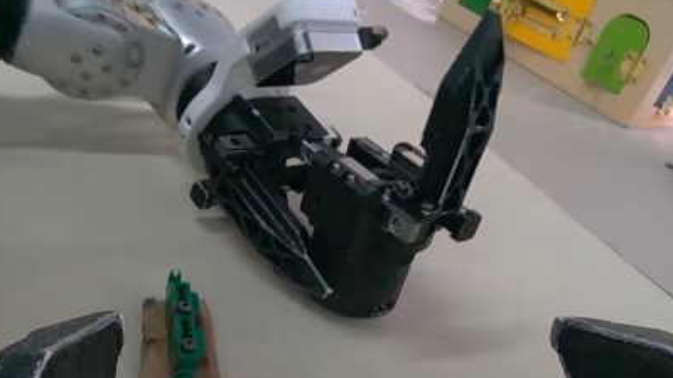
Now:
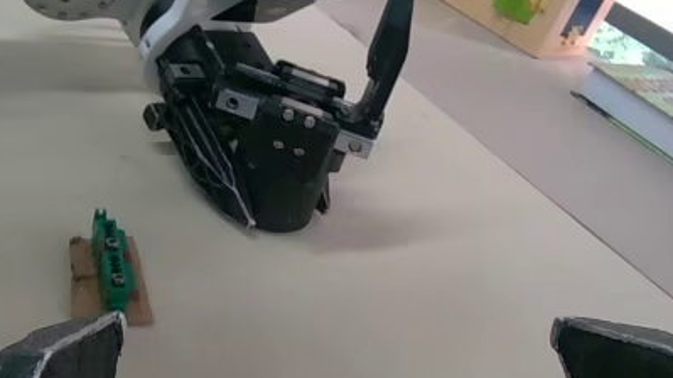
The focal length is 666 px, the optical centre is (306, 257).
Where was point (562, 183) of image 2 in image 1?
[659, 259]
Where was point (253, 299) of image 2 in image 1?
[326, 372]
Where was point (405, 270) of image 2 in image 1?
[488, 348]
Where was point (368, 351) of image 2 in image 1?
out of view
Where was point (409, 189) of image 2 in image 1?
[492, 261]
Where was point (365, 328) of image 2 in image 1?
out of view
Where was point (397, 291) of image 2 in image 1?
[479, 370]
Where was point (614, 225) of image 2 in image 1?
out of view
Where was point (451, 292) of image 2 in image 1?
[538, 374]
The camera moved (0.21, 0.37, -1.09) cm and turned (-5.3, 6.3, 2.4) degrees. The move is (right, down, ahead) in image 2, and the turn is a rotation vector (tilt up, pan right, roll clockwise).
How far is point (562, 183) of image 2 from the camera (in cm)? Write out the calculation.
Match in image 1: (659, 259)
Lens distortion: small
Without the rotation = (659, 259) rotated by (5.3, -6.3, -2.4) degrees = (570, 186)
Shift in x = 570 - 562 = 8 px, too small to triangulate
Depth by eye ≈ 48.1 cm
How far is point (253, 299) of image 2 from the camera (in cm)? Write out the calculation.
Match in image 1: (326, 372)
Lens distortion: small
Without the rotation = (326, 372) rotated by (5.3, -6.3, -2.4) degrees = (256, 310)
Shift in y = 310 - 299 = 11 px
Pixels from centre = 310 - 257 = 53 px
Depth = (focal length × move down - pixels from centre × move ahead) / shift = (666 × 0.37 - 53 × (-1.09)) / 11 = (246.42 - (-57.77)) / 11 = 304.19 / 11 = 27.7 cm
